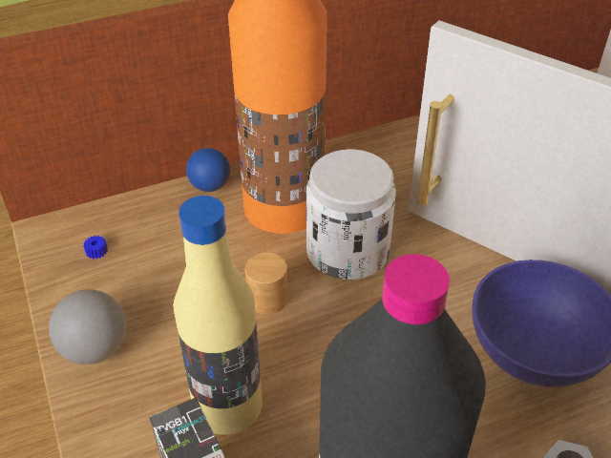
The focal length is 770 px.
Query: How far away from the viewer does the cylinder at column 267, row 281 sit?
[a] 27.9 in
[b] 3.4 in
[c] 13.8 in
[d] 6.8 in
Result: [a] 27.9 in
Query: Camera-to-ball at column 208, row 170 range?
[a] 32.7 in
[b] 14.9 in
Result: [a] 32.7 in
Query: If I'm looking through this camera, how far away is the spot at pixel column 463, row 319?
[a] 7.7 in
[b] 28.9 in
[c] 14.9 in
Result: [b] 28.9 in
